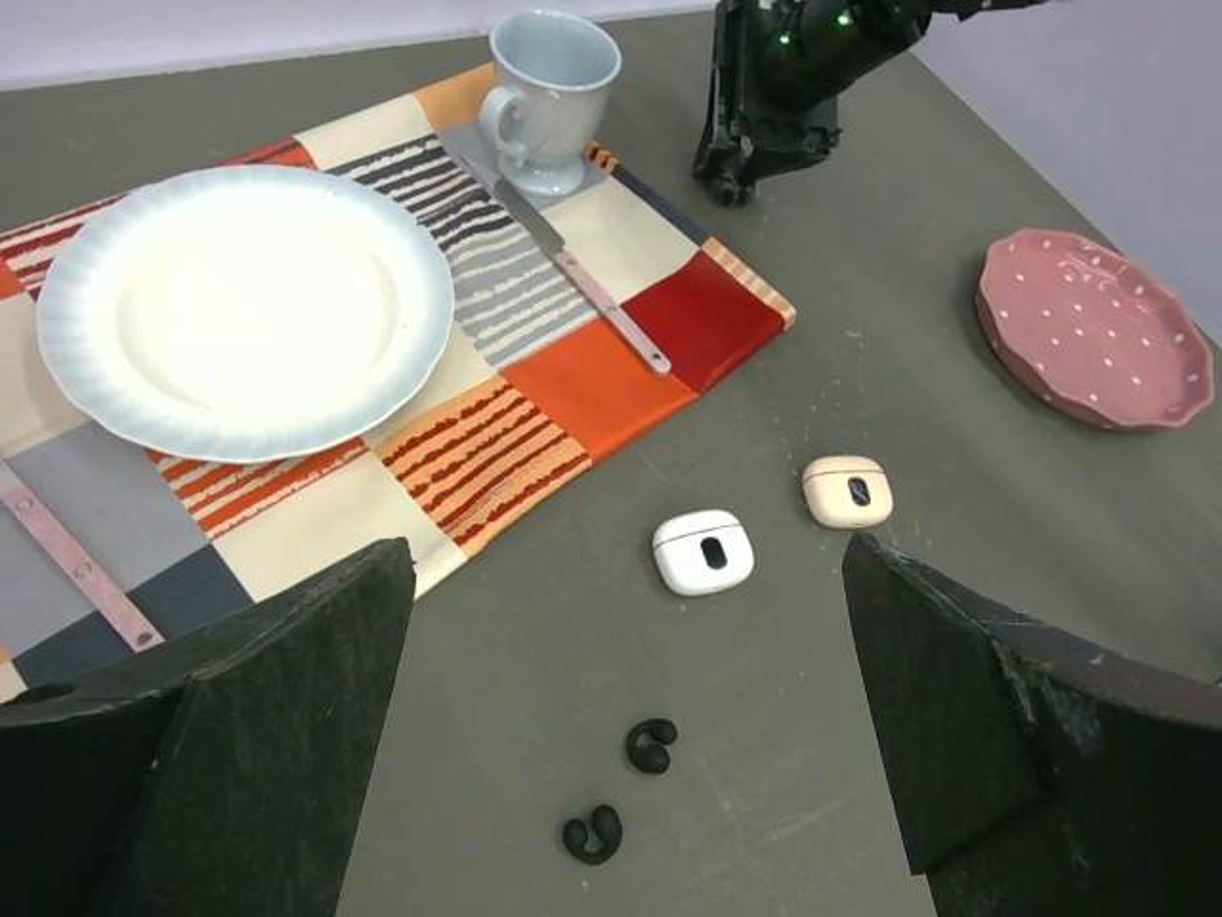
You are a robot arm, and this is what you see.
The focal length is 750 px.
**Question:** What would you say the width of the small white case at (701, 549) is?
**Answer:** Probably around 5 cm.

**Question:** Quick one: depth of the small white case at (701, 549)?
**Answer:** About 40 cm.

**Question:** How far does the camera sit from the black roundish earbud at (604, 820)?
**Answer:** About 34 cm from the camera.

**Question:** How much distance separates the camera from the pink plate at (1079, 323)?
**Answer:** It's about 59 cm away.

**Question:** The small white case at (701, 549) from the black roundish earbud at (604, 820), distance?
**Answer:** Straight line: 14 cm.

